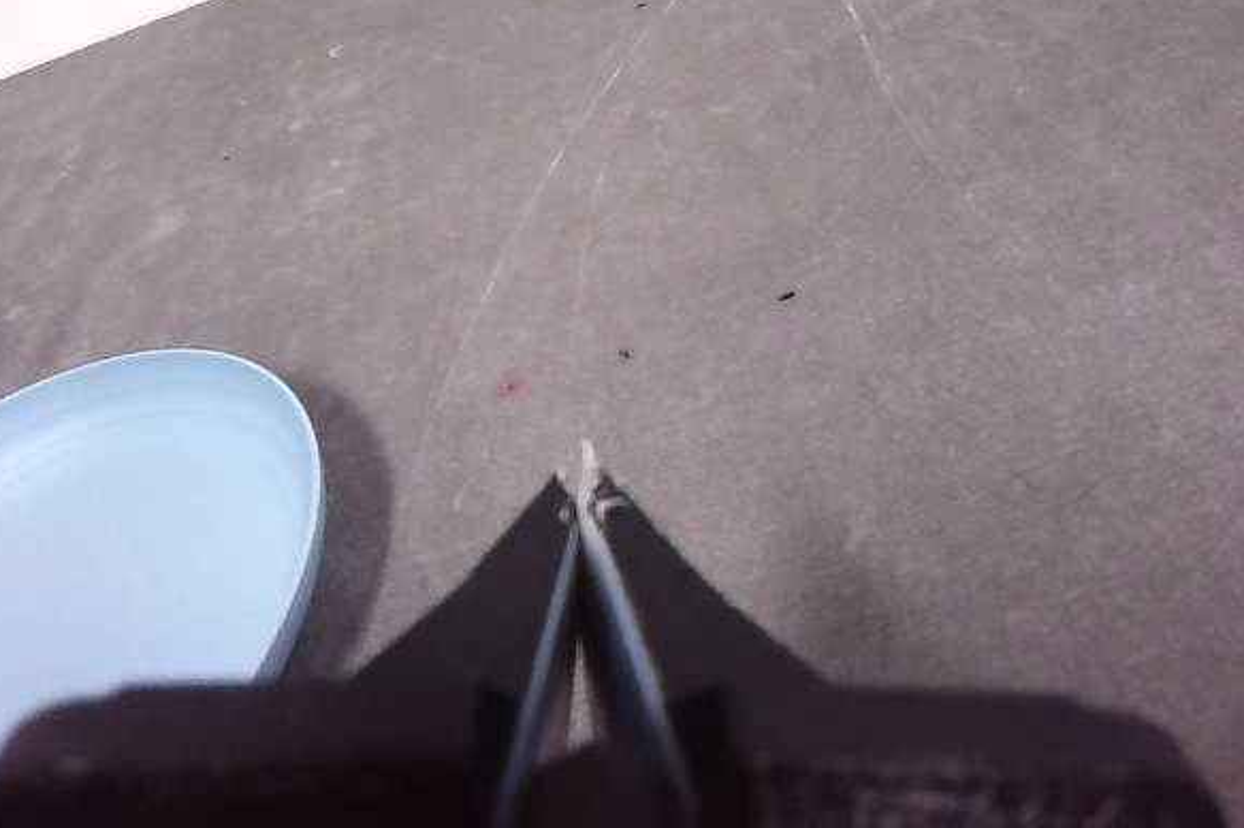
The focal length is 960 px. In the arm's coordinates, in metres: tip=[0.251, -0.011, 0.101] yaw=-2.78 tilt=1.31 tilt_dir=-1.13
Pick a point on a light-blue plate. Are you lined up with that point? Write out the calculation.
Light-blue plate: pixel (112, 530)
Going straight down, the gripper lands at: (713, 820)
Error right in the picture ≈ -0.176 m
Error up in the picture ≈ 0.106 m
Picture right, in the arm's axes = (cos(yaw), sin(yaw)) = (cos(-2.78), sin(-2.78)) = (-0.935, -0.354)
Picture up, in the arm's axes = (-sin(yaw), cos(yaw)) = (0.354, -0.935)
Move = error right · picture right + error up · picture up = -0.176 · (-0.935, -0.354) + 0.106 · (0.354, -0.935) = (0.202, -0.037) m
Goal = tip + move = (0.251, -0.011) + (0.202, -0.037) = (0.453, -0.048) m
Distance to move = √(0.202² + (-0.037)²) = 0.205 m
Lined up (within 0.02 m)? 0.205 ≥ 0.02, so no
